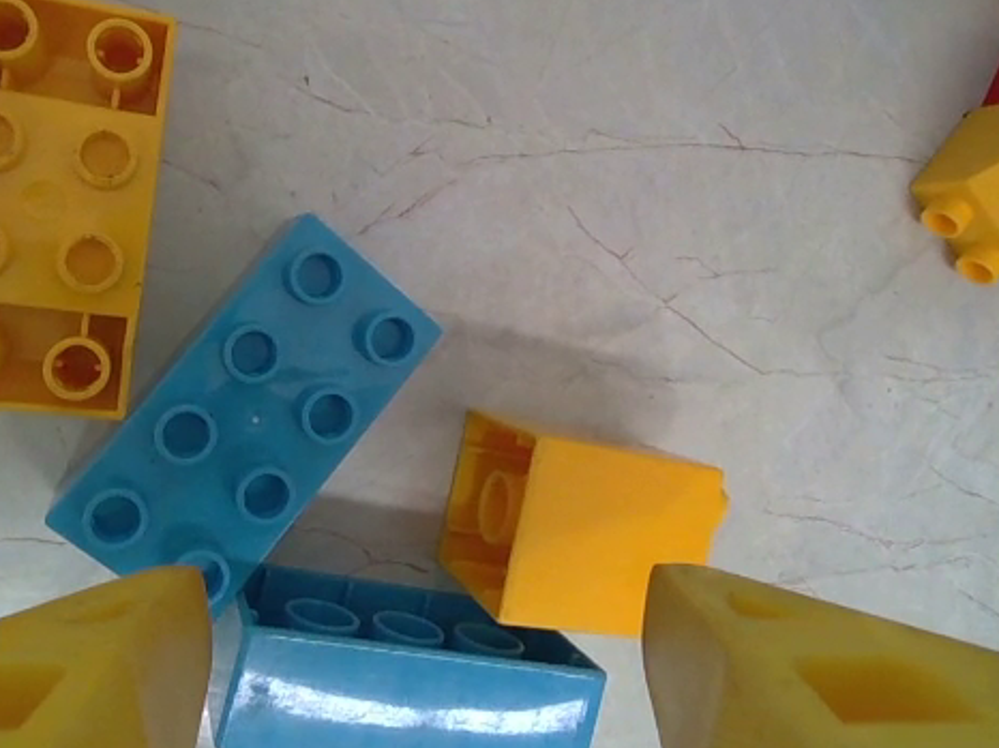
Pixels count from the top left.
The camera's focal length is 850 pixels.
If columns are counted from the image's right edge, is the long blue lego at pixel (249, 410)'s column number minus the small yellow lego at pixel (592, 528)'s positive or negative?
positive
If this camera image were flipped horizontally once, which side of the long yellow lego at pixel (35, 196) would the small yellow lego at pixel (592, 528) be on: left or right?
left
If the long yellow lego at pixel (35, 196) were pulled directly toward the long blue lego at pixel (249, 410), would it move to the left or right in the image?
right
